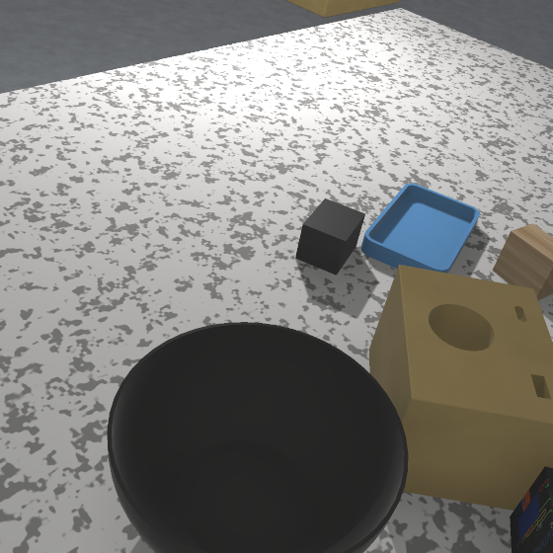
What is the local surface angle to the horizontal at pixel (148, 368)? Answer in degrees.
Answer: approximately 86°
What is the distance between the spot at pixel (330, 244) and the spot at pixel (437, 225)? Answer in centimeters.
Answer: approximately 14cm
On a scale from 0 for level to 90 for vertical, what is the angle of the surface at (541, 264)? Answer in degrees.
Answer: approximately 90°
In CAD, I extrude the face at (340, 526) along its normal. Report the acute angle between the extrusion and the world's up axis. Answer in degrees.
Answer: approximately 47°
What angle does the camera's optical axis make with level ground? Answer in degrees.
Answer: approximately 38°
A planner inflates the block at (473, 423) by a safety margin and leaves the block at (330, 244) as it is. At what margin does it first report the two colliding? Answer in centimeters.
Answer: approximately 8cm
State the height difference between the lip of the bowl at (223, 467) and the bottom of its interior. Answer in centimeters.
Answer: approximately 6cm
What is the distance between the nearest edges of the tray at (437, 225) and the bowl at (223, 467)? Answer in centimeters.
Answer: approximately 20cm
